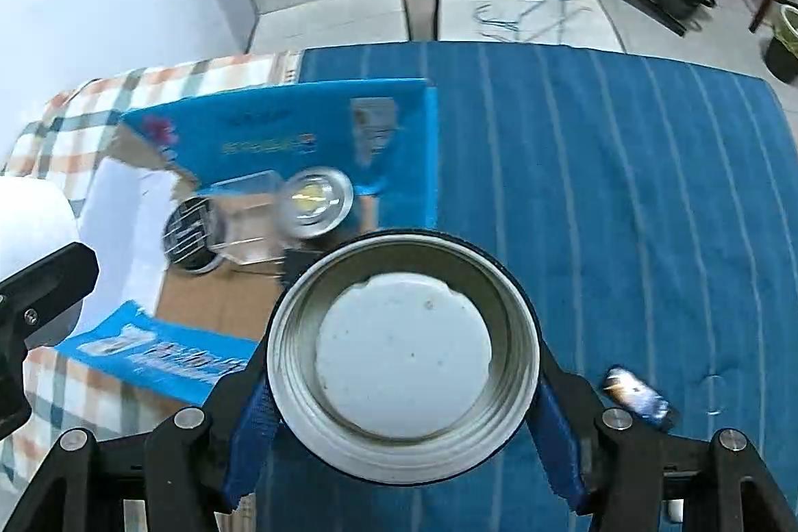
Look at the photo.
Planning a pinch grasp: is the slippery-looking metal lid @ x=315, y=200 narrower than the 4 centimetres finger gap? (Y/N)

N

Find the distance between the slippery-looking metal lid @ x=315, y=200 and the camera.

about 34.5 centimetres

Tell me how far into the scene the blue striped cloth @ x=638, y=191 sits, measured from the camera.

about 36.2 centimetres

